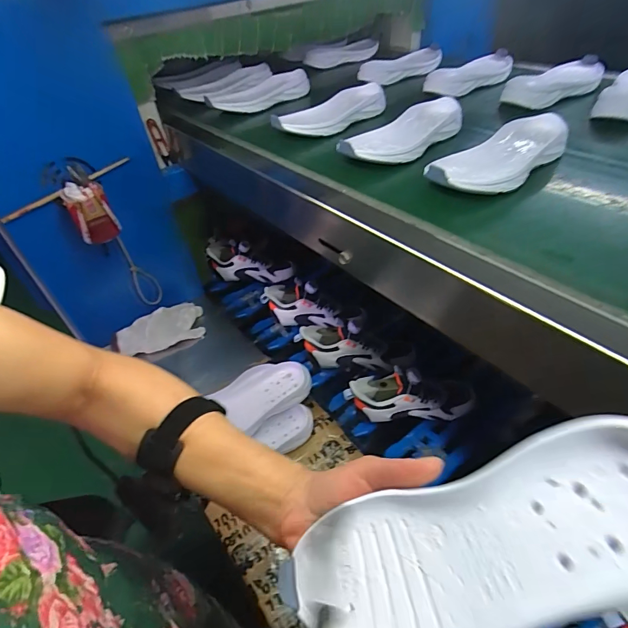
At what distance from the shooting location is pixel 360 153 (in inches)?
20.40

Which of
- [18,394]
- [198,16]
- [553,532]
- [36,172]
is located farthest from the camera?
[36,172]

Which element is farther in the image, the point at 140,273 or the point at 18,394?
the point at 140,273

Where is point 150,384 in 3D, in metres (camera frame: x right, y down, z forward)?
(-0.142, 0.061, 0.345)

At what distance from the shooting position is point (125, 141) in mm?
771

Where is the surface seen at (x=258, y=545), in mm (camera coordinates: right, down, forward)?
(-76, 319, 549)

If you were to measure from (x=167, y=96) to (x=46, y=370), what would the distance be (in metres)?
0.772

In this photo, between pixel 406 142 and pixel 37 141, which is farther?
pixel 37 141

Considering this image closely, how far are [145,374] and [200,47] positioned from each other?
2.186ft

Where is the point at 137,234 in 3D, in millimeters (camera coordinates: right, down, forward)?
(-404, -182, 911)

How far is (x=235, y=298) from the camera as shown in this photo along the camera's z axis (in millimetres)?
995

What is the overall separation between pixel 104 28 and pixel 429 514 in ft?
2.644

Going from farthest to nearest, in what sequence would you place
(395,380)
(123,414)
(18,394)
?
(395,380), (123,414), (18,394)

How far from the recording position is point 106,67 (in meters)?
0.687

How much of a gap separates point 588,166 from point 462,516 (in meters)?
0.482

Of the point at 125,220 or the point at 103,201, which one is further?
the point at 125,220

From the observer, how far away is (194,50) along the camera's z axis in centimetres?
73.0

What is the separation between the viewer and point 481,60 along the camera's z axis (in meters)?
0.787

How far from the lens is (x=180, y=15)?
2.364 ft

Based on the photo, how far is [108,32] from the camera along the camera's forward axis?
2.109 feet

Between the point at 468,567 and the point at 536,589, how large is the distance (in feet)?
0.111

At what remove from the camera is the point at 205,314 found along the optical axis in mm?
938

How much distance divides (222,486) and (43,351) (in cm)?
16.6
